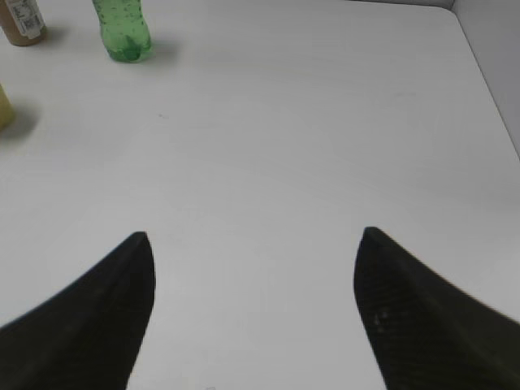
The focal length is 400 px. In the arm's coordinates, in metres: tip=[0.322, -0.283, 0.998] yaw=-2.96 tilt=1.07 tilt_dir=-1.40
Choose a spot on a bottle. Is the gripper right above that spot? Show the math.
Bottle: pixel (125, 34)
Spot straight below the gripper: below the image
Gap right in the image ≈ -0.149 m
Gap up in the image ≈ 0.384 m
Image right, in the arm's axes = (cos(yaw), sin(yaw)) = (cos(-2.96), sin(-2.96)) = (-0.984, -0.181)
Image up, in the arm's axes = (-sin(yaw), cos(yaw)) = (0.181, -0.984)
Move = gap right × image right + gap up × image up = -0.149 × (-0.984, -0.181) + 0.384 × (0.181, -0.984) = (0.216, -0.351) m
Goal = tip + move = (0.322, -0.283) + (0.216, -0.351) = (0.538, -0.634) m
Distance to move = √(0.216² + (-0.351)²) = 0.412 m
Lined up (within 0.02 m)? 0.412 ≥ 0.02, so no
